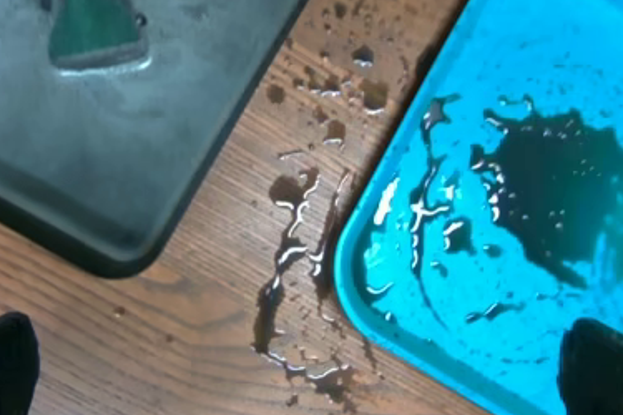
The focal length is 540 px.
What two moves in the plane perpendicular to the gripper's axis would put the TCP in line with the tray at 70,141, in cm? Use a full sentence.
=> The alignment correction needed for the tray at 70,141 in the end effector's frame is 13.0 centimeters to the left and 5.7 centimeters down.
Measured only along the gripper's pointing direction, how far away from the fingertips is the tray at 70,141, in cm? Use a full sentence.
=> The along-axis distance from the fingertips to the tray at 70,141 works out to 20.7 centimeters.
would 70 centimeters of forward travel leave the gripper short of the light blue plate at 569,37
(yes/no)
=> No.
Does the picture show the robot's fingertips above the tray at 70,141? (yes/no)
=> No.
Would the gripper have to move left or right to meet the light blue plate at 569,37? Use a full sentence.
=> With the gripper as reference, the light blue plate at 569,37 sits to the right.
